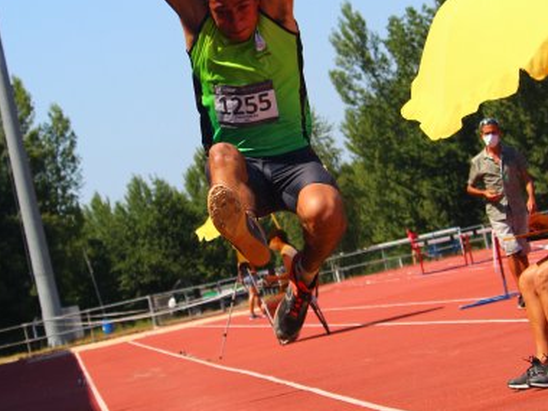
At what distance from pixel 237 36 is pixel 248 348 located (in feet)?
45.8

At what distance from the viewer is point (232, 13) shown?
225 inches

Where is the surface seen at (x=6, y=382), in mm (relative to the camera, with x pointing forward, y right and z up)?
(25461, -5478, -3633)

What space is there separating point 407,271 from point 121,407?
24474 millimetres

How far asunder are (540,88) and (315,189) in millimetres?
43314

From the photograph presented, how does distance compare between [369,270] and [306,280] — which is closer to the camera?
[306,280]

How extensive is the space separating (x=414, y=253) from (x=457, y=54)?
95.9ft

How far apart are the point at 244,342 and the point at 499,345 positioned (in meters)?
10.2

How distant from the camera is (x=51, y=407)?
16.2 m

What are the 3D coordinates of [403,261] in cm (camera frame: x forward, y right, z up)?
(4523, 473, -206)

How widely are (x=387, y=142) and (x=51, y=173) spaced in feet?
83.6

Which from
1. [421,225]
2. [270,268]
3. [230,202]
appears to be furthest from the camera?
[421,225]

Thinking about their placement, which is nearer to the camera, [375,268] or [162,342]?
[162,342]

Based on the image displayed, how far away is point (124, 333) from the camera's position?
37527mm

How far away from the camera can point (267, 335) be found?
69.4 feet

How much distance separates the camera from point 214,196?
17.5 ft

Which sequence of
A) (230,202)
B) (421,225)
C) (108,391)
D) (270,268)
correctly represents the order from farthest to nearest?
(421,225) > (108,391) > (270,268) > (230,202)

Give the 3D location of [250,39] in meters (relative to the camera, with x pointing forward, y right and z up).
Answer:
(5.75, -0.11, 0.77)

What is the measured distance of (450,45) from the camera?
7213 mm

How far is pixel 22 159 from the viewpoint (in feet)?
111

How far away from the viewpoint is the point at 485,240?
3666 cm

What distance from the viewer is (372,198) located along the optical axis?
54712mm

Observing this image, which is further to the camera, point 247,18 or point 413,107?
point 413,107
